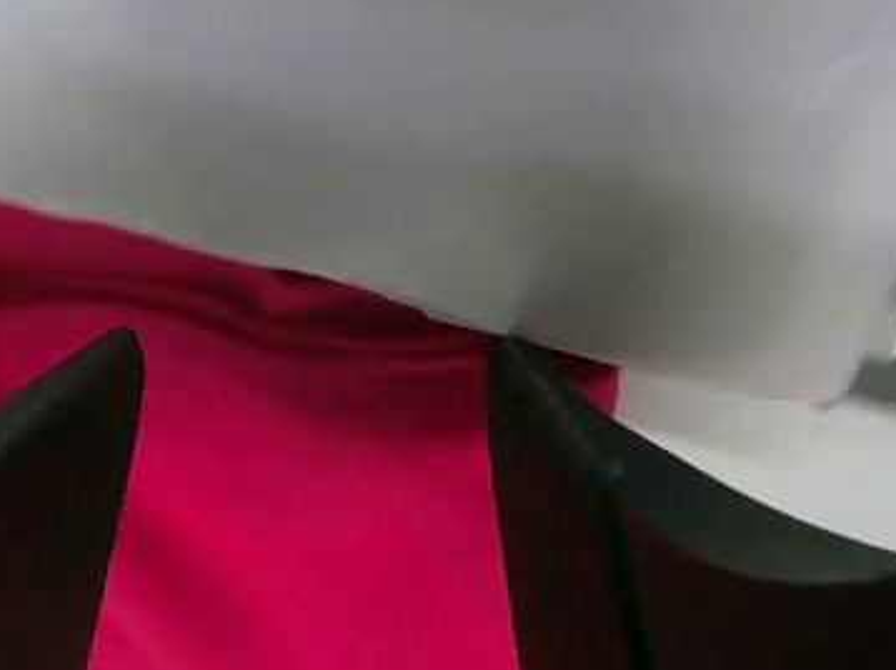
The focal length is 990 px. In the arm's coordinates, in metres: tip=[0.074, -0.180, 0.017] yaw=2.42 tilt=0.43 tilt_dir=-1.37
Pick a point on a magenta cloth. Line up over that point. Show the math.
Magenta cloth: pixel (306, 653)
Spot straight below the gripper: (312, 341)
Error right in the picture ~ 0.000 m
Error up in the picture ~ -0.074 m
Picture right, in the arm's axes = (cos(yaw), sin(yaw)) = (cos(2.42), sin(2.42)) = (-0.751, 0.661)
Picture up, in the arm's axes = (-sin(yaw), cos(yaw)) = (-0.661, -0.751)
Move = error right * picture right + error up * picture up = 0.000 * (-0.751, 0.661) + (-0.074) * (-0.661, -0.751) = (0.049, 0.056) m
Goal = tip + move = (0.074, -0.180) + (0.049, 0.056) = (0.123, -0.124) m
Length of the move = sqrt(0.049**2 + 0.056**2) = 0.074 m
Lined up before the move (within 0.02 m)? 0.074 >= 0.02, so no
